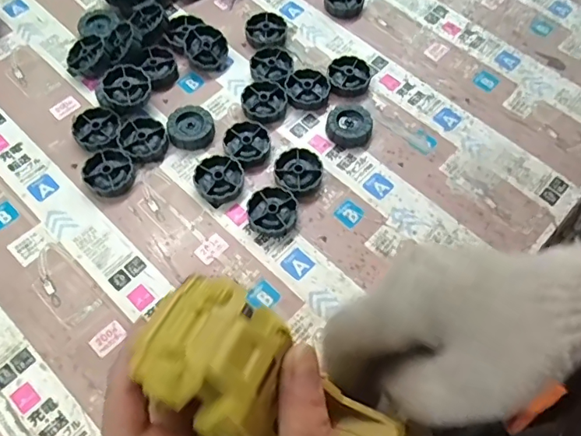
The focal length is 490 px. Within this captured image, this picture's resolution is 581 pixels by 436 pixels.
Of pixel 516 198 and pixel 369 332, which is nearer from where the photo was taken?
pixel 369 332

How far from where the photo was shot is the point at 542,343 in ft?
0.71

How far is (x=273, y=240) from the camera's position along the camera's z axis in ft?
1.25

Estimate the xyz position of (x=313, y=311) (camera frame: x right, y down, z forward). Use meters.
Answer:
(0.017, 0.068, 0.358)

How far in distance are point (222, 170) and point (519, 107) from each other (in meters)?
0.27

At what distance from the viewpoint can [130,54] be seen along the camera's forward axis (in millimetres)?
438

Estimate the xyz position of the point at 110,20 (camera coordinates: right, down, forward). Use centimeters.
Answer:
(-17.0, -18.6, 46.4)

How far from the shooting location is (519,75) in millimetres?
456

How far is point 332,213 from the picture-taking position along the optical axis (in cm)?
39.4

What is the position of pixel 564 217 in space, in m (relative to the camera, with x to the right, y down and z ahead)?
(0.220, 0.000, 0.396)

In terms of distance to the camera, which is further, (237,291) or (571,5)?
(571,5)

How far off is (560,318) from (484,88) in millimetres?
280

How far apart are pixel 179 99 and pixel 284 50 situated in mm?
108

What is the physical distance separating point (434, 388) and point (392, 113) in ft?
0.90

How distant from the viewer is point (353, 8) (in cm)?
47.8

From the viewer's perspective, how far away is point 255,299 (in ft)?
1.19

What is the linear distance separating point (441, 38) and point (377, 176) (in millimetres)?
169

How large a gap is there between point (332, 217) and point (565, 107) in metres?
0.23

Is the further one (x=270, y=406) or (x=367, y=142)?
(x=367, y=142)

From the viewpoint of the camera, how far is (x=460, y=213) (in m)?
0.39

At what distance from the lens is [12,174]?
40.2 cm

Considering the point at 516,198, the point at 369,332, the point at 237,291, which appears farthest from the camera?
the point at 516,198

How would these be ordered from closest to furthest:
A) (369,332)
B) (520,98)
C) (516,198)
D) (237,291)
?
1. (237,291)
2. (369,332)
3. (516,198)
4. (520,98)
